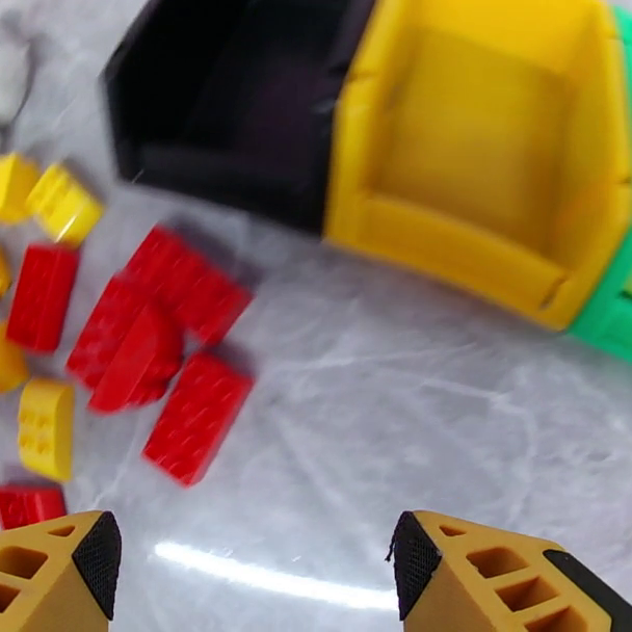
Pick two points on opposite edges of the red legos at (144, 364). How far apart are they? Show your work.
Real size ≈ 5.4 cm
Endpoints: (116, 412), (171, 320)
Apparent size = √((171 - 116)² + (412 - 320)²) = 107 px
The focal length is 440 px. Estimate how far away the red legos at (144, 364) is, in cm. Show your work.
Distance from the camera = focal length × real size / apparent size = 440 × 5.4 / 107 = 22.2 cm
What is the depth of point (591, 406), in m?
0.172
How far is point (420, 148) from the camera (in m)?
0.207
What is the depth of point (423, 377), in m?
0.201
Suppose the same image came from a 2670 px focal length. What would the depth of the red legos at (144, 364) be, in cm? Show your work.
Distance from the camera = focal length × real size / apparent size = 2670 × 5.4 / 107 = 134.7 cm
